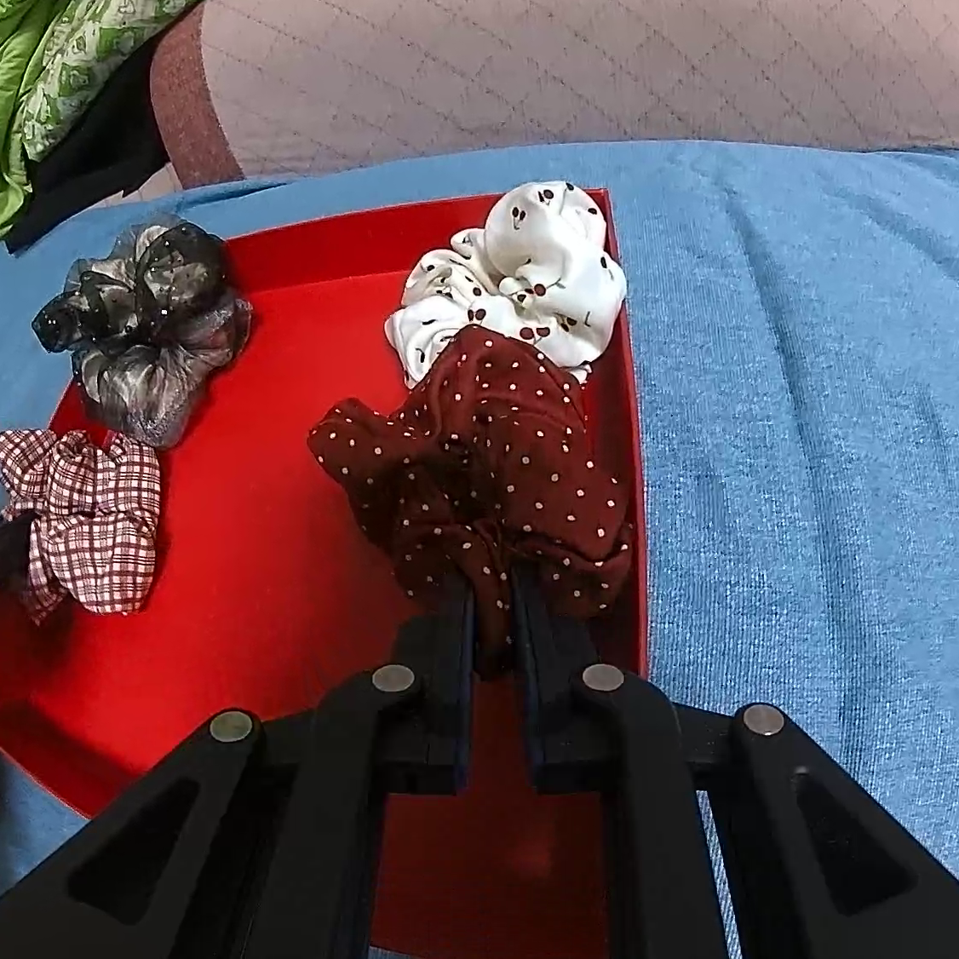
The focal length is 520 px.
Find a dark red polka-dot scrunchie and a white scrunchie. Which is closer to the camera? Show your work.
Dark red polka-dot scrunchie: pixel (485, 472), depth ≈ 11.9 cm
White scrunchie: pixel (532, 276), depth ≈ 14.1 cm
Comparison: 11.9 < 14.1
Answer: dark red polka-dot scrunchie
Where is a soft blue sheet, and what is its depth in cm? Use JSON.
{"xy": [906, 387], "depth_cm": 14.7}
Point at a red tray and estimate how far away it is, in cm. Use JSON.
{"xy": [272, 599], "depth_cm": 15.1}
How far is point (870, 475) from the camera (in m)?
0.14
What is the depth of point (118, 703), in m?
0.14
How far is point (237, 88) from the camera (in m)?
0.29
